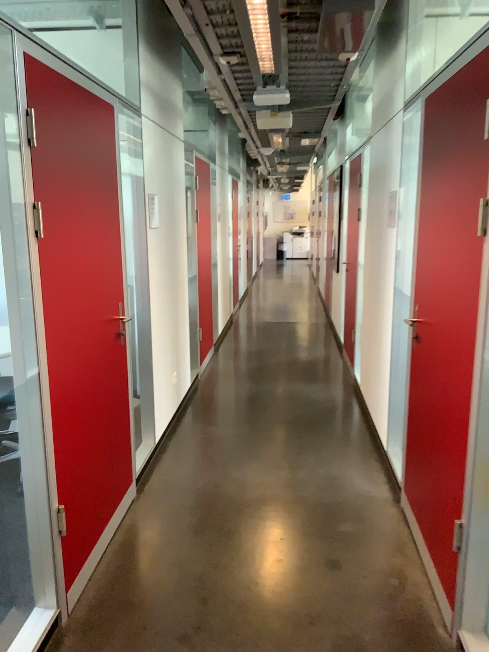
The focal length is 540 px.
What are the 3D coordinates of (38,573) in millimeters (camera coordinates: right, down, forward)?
(-779, 964, 2055)

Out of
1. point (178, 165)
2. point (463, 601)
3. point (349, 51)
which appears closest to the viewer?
point (463, 601)

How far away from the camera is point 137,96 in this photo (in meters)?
3.17

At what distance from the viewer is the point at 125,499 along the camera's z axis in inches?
115

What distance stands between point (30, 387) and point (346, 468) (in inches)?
85.2

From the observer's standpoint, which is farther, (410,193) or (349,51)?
(410,193)

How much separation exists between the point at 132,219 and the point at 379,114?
6.12 feet

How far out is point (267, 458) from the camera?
357cm

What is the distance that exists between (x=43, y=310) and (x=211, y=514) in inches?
61.6

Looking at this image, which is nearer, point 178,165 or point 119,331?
point 119,331

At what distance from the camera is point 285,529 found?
2.77 m

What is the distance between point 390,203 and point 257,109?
3.71ft

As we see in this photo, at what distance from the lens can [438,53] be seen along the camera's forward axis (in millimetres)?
2758

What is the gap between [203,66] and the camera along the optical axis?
2.83m

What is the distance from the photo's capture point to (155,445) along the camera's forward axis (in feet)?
12.2

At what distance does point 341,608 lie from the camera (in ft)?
7.23

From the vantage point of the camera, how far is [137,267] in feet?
10.5

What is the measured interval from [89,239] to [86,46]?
2512 millimetres

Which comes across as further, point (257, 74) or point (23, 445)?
point (257, 74)

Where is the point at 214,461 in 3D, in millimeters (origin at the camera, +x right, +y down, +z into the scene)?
(-193, 928, 3535)

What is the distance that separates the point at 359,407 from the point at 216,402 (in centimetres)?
119

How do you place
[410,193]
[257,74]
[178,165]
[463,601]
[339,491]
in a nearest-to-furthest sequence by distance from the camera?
[463,601]
[257,74]
[410,193]
[339,491]
[178,165]

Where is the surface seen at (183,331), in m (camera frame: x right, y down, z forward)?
(-0.50, 0.10, 4.52)
